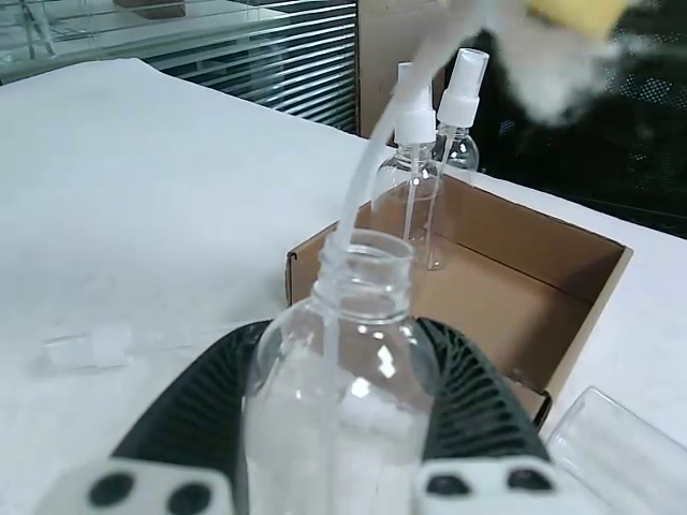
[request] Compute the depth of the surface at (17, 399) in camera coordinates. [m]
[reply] Close to 0.261 metres.
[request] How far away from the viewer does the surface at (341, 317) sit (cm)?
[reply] I'd say 11.8 centimetres.
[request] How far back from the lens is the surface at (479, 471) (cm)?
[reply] The camera is 7.5 centimetres from the surface at (479, 471).
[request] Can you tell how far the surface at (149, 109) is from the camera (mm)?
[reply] The camera is 595 millimetres from the surface at (149, 109).
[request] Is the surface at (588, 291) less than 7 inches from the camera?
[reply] no
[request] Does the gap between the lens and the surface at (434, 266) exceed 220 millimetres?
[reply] yes
